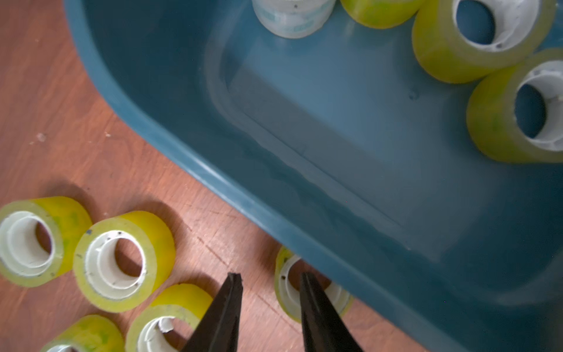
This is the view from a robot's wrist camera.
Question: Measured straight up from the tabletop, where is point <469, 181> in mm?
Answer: 0

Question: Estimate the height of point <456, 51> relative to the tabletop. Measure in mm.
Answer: 17

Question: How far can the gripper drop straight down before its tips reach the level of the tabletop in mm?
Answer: 21

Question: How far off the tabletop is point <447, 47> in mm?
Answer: 15

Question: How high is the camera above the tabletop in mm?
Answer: 114

